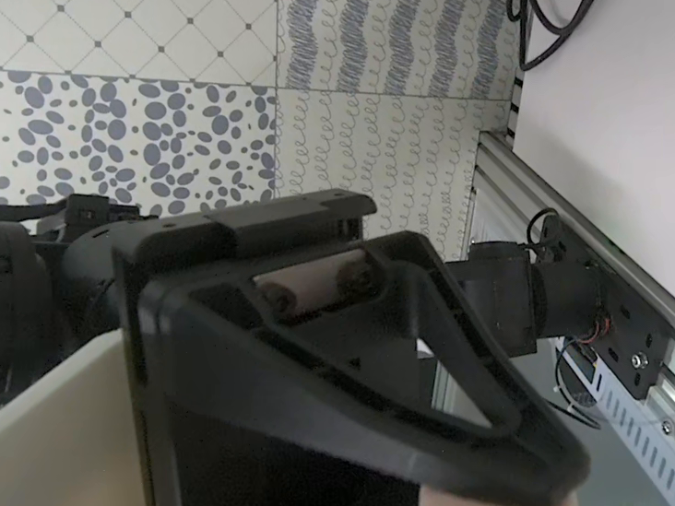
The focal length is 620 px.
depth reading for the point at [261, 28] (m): 0.694
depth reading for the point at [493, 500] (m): 0.094
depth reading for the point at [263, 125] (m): 0.741
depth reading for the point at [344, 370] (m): 0.115
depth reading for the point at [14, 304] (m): 0.197
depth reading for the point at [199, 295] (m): 0.129
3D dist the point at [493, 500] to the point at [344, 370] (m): 0.035
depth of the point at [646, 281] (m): 0.457
